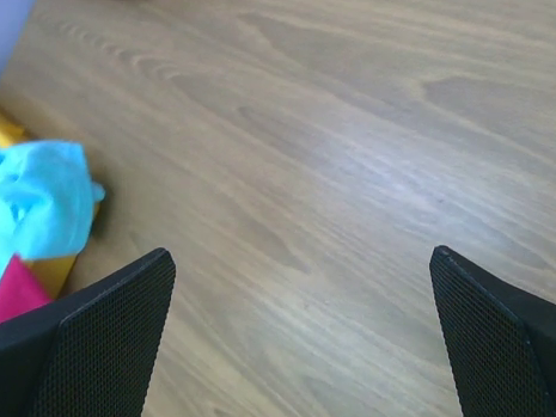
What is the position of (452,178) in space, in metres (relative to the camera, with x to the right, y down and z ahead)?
(0.110, -0.019, 0.286)

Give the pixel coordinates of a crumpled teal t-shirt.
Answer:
[16, 206]

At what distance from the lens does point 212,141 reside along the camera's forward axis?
0.406 meters

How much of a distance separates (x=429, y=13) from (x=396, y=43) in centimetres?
3.0

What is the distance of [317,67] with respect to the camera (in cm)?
35.7

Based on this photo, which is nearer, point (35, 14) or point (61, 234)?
point (61, 234)

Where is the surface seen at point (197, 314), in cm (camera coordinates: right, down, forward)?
(-6.4, 8.5, 38.6)

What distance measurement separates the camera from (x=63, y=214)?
41.3 centimetres

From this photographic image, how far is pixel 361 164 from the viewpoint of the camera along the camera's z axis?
32.3 centimetres

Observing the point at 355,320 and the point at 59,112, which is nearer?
the point at 355,320

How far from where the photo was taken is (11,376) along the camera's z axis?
77 mm

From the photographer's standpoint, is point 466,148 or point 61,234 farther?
point 61,234

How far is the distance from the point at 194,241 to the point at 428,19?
250 mm

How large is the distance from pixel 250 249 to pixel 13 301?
223 millimetres

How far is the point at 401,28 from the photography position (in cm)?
32.2

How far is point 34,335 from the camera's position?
8.7cm

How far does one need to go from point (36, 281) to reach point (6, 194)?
0.082m

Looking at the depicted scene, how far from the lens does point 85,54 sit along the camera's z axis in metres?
0.536
